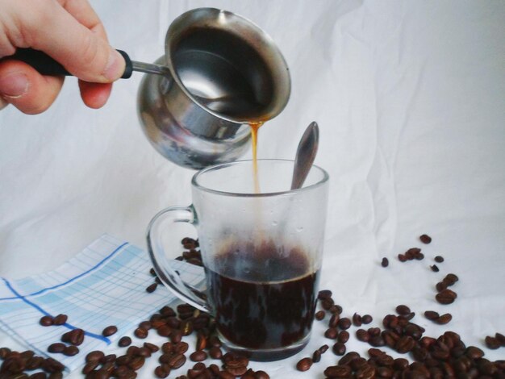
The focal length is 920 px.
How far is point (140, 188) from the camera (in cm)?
78.6
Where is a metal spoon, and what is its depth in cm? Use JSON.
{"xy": [305, 155], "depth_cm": 55.0}
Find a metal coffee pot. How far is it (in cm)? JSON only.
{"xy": [212, 89], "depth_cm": 60.7}
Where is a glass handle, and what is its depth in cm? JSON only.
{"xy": [161, 257], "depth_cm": 54.6}
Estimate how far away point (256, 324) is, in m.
0.528
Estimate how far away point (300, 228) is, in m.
0.521
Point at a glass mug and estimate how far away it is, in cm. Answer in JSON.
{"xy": [252, 253], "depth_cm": 51.7}
